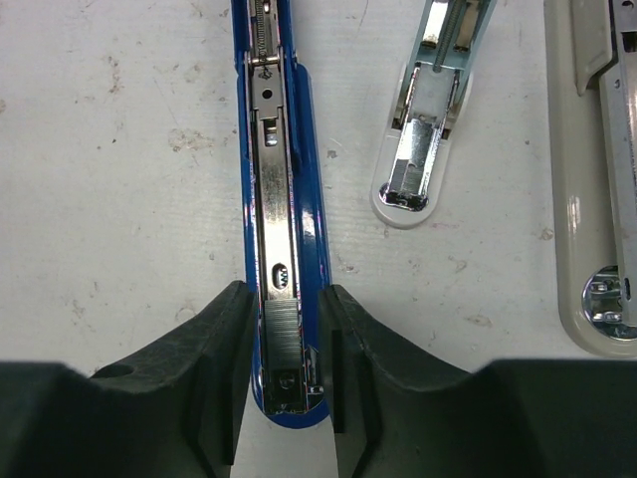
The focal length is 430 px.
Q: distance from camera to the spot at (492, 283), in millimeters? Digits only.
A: 181
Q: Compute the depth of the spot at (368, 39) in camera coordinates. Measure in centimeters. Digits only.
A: 19.5
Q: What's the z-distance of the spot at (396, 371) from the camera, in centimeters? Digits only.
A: 7.4
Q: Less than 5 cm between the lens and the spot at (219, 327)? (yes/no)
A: No
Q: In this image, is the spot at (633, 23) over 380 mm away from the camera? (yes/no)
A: No
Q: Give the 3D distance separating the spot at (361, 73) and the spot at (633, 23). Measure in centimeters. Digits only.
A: 10.0
